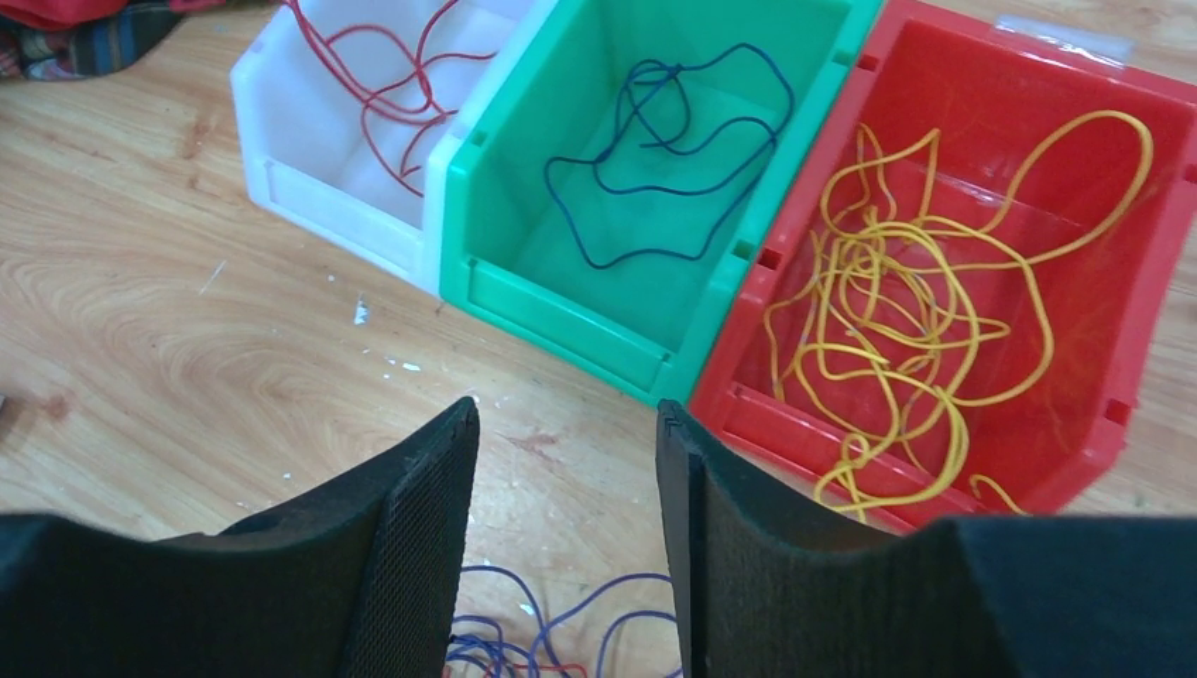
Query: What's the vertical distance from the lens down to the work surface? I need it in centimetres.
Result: The camera is 27.8 centimetres above the work surface.
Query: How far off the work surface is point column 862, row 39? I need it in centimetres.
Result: Measured up from the work surface, point column 862, row 39 is at 7.8 centimetres.
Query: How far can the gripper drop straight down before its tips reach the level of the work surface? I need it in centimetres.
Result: The tool tip's height over the work surface is 13.1 centimetres.
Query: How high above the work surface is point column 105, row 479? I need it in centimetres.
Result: Measured up from the work surface, point column 105, row 479 is at 0.0 centimetres.
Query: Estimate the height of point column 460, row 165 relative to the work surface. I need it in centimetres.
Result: Point column 460, row 165 is 8.0 centimetres above the work surface.
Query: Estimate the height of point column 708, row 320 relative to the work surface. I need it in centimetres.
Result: Measured up from the work surface, point column 708, row 320 is at 6.9 centimetres.
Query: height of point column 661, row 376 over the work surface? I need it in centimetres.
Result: Measured up from the work surface, point column 661, row 376 is at 4.4 centimetres.
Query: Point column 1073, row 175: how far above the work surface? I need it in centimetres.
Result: Relative to the work surface, the height of point column 1073, row 175 is 3.7 centimetres.
